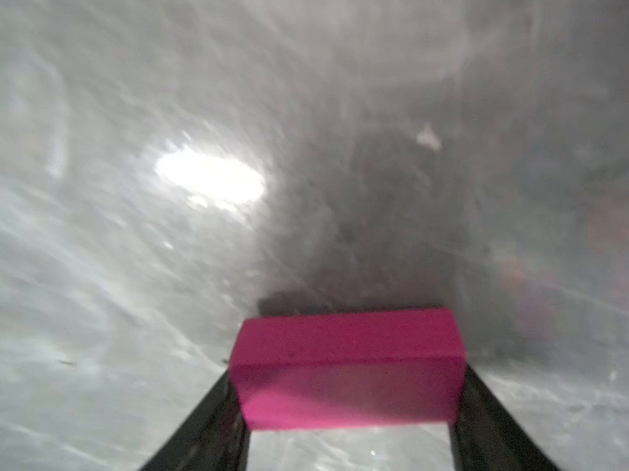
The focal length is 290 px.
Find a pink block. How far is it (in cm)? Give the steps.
Position in the image: (341, 370)
Edge pixels: (230, 375), (466, 364)
Size in pixels = sqrt((466 - 230)**2 + (375 - 364)**2) = 236 px
Physical size ~ 6.1 cm
Distance from the camera = focal length * physical size / size in pixels = 290 * 6.1 / 236 = 7.5 cm
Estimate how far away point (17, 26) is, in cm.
6.1
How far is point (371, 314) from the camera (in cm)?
8.4
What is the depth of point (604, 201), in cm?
7.0
